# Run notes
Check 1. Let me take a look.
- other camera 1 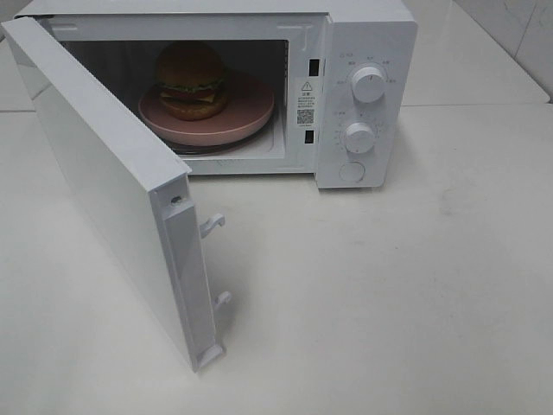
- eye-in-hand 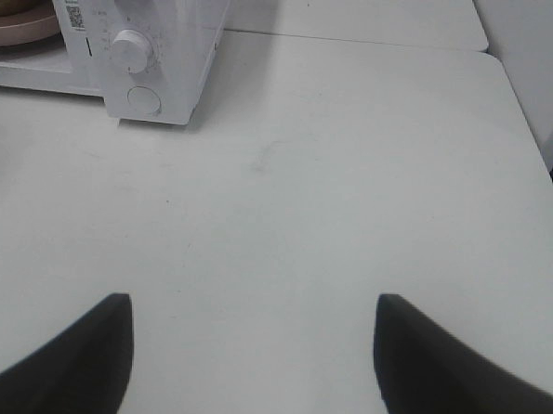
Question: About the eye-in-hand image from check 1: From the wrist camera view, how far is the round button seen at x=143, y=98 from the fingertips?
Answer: approx 42.7 cm

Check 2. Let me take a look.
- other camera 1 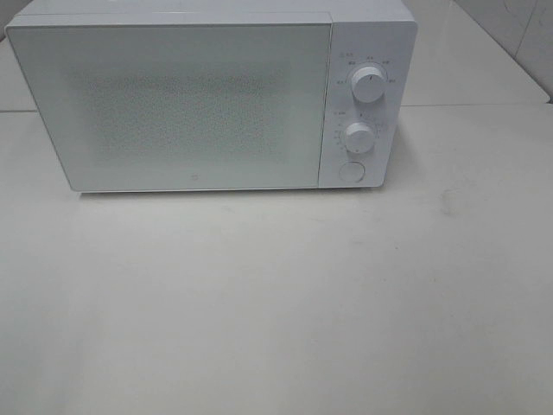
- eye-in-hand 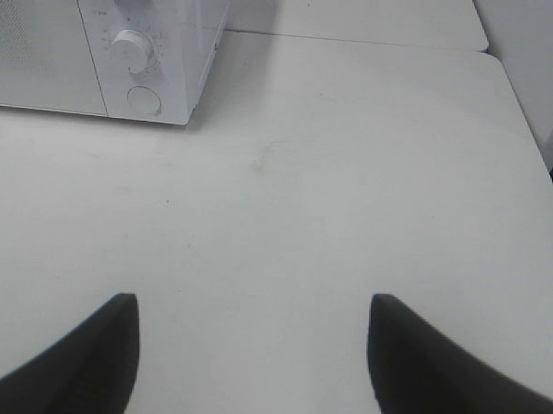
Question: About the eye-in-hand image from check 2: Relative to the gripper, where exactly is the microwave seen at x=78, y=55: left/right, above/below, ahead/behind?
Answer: Move the gripper 17.1 cm to the left, 4.4 cm up and 39.9 cm forward.

